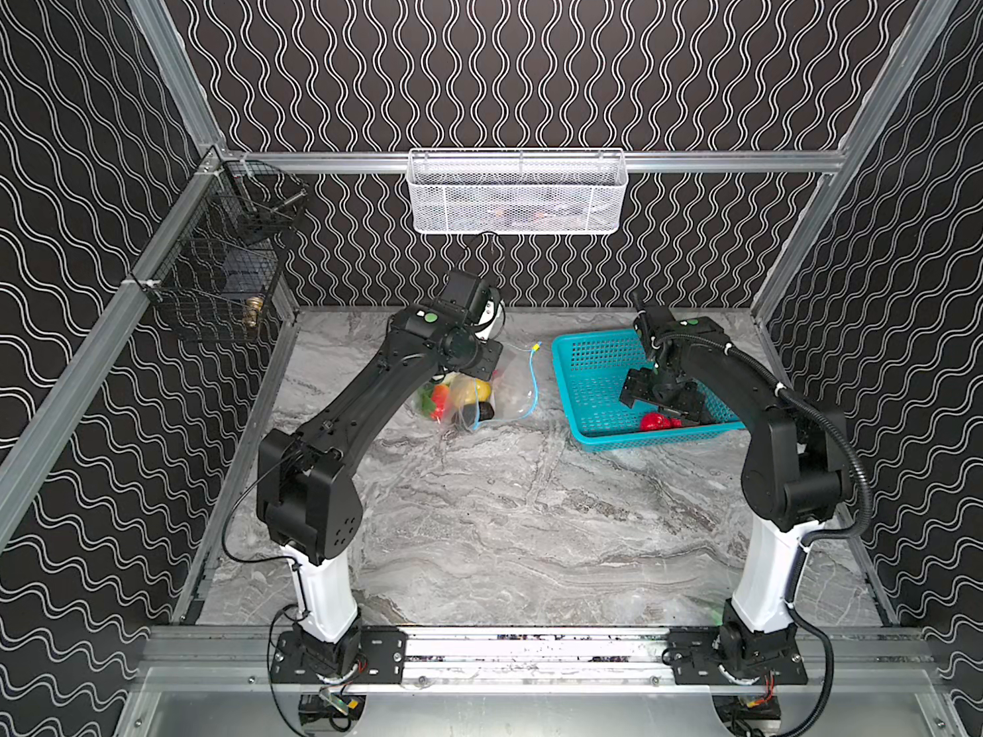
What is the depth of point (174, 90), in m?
0.829
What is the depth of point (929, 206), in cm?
77.2
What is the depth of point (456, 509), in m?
0.913
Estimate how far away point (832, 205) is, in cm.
99.8
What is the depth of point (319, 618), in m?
0.605
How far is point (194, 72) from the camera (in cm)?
83.6
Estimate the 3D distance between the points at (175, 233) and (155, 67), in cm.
27.5
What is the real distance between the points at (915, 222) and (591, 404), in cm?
62.6
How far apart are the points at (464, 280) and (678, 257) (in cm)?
68.9
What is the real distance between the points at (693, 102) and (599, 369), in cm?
53.9
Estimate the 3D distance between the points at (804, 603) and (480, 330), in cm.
69.7
